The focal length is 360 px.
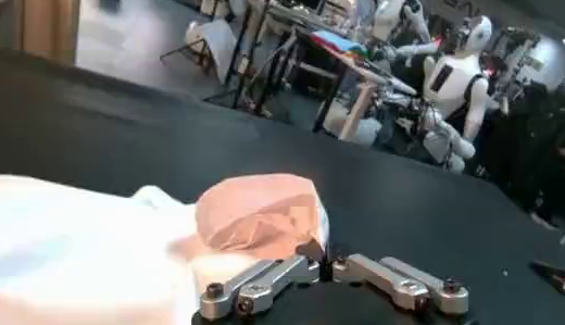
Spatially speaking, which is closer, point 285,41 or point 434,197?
point 434,197

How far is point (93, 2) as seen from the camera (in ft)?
13.960

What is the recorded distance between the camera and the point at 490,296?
0.438 metres

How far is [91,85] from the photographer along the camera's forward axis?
0.525 metres

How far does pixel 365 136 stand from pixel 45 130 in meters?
3.090

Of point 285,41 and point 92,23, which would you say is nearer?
point 285,41

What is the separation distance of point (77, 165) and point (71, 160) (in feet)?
0.034

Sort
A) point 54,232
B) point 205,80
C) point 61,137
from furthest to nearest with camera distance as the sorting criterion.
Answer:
point 205,80 → point 61,137 → point 54,232

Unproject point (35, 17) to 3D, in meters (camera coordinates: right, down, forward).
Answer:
(-0.651, -0.382, 0.987)

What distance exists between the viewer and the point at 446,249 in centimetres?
49.7

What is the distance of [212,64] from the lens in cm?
365.9

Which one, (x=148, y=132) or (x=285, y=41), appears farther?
(x=285, y=41)

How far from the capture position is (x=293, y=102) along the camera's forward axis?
381.0 cm

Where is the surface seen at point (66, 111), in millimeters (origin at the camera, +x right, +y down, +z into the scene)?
(-258, -61, 447)

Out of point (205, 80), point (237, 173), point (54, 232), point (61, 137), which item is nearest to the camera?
point (54, 232)

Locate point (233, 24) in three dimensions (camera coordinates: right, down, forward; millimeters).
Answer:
(-546, -1551, 4071)

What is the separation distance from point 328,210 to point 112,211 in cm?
26.1

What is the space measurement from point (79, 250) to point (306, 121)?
3.218 m

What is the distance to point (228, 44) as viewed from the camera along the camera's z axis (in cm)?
353.1

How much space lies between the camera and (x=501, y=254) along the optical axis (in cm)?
54.7

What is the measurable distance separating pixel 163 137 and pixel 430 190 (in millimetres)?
484

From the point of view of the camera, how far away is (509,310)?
16.82 inches

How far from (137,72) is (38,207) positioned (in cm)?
290.2
